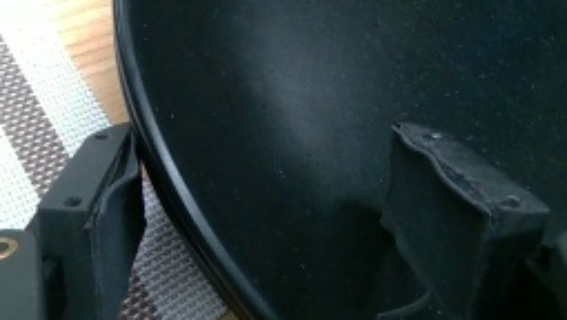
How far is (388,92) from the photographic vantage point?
0.14 m

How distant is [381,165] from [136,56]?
65mm

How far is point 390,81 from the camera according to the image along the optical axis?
140 millimetres

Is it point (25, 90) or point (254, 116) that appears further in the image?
point (25, 90)

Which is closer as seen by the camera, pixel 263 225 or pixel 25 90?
pixel 263 225

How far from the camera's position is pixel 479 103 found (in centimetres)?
15.5

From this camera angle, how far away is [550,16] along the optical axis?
19.3 centimetres

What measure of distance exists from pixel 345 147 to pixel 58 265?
7.0 centimetres

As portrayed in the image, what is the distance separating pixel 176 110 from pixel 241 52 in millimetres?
28

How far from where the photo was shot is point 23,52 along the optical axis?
0.13 metres

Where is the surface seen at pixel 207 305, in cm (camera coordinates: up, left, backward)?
(-3.5, 1.9, -11.7)

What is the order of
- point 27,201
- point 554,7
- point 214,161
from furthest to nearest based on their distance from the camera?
point 554,7
point 27,201
point 214,161

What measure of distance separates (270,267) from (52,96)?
0.269ft

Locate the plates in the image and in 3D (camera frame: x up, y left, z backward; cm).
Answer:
(421, 34), at (4.1, -4.4, -16.1)

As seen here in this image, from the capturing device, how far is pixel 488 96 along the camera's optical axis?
0.16 meters

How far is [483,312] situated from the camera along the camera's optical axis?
0.07 metres

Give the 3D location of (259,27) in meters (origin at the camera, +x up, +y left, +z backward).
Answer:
(0.033, 0.006, -0.117)

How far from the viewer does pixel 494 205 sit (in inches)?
2.73
